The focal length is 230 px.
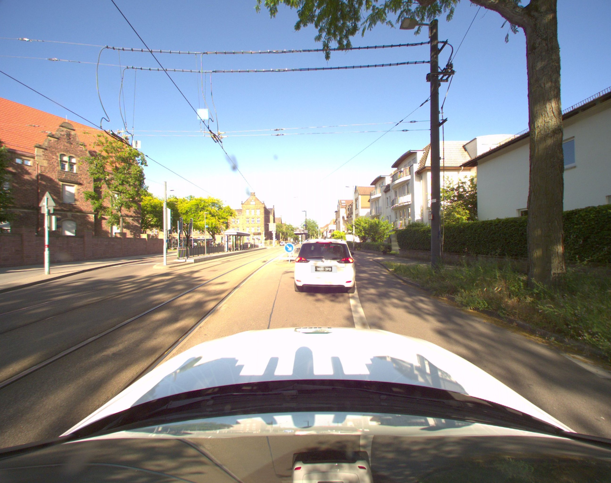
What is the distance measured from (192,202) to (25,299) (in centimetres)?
5083

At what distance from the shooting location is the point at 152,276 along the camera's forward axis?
1111cm

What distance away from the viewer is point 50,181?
29151mm

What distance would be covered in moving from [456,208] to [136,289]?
1963 centimetres

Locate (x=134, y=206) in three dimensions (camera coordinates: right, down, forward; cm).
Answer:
(-2455, -461, 3211)

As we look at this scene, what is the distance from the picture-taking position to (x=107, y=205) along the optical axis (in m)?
34.8

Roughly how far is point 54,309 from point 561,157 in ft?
38.4

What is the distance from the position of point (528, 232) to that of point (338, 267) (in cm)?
418

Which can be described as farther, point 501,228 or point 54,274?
point 54,274

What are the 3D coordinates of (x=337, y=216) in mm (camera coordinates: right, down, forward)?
(8966, -7556, 74174)

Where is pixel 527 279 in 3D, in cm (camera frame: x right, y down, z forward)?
(449, 79, 470)

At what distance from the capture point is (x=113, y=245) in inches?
933

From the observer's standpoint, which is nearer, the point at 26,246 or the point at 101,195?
the point at 26,246

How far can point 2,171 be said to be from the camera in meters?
15.8

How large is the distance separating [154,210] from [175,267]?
50.0m

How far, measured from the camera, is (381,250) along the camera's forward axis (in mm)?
23500

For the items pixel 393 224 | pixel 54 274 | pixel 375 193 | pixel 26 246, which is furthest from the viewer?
pixel 375 193

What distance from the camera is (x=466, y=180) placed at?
752 inches

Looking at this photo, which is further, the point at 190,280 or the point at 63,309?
the point at 190,280

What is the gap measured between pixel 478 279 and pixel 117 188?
39.1 m

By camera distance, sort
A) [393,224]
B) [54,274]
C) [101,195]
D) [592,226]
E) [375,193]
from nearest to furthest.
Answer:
[592,226]
[54,274]
[393,224]
[101,195]
[375,193]

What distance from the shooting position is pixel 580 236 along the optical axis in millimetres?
6628

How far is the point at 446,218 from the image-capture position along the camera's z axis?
18301 millimetres
